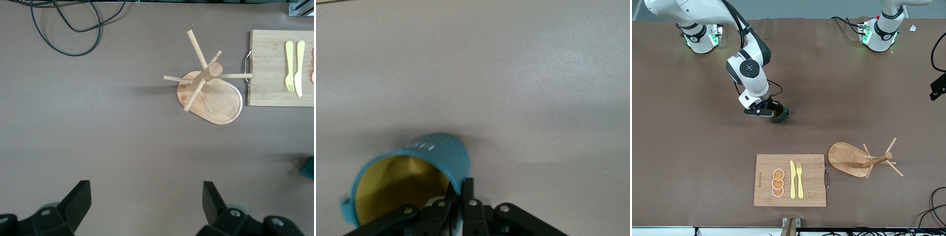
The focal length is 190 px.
| the cup at (431, 156) camera depth | 0.13m |
| distance from camera to point (581, 222) | 0.22m |
| point (408, 79) depth (from camera) | 0.22m |
| range to point (326, 118) | 0.23m |
| dist point (527, 142) to point (400, 222) | 0.16m |
| shallower of point (520, 108) and point (400, 222) | point (400, 222) |
| point (527, 142) z distance from camera | 0.22m |
